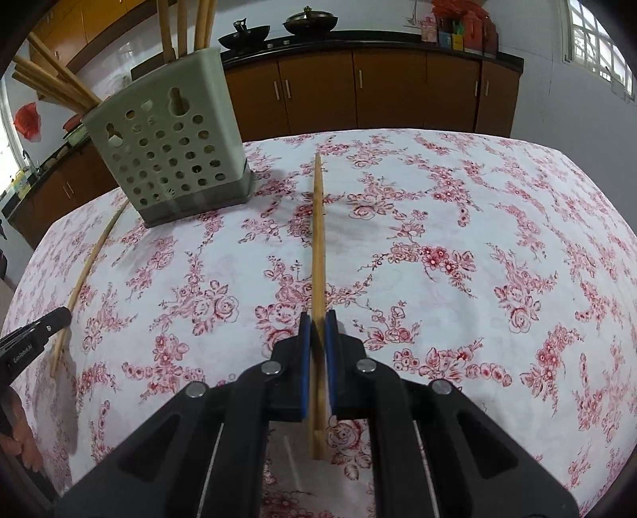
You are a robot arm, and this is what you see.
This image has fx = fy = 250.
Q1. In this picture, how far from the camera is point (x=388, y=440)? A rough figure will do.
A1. 4cm

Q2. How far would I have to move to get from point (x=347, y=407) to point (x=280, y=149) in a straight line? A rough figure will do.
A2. 28cm

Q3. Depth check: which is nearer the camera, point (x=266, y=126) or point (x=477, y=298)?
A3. point (x=477, y=298)

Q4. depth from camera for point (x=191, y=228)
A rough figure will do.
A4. 20cm

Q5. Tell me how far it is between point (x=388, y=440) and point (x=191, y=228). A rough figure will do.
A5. 21cm

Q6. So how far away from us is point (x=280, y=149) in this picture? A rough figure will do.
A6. 28cm

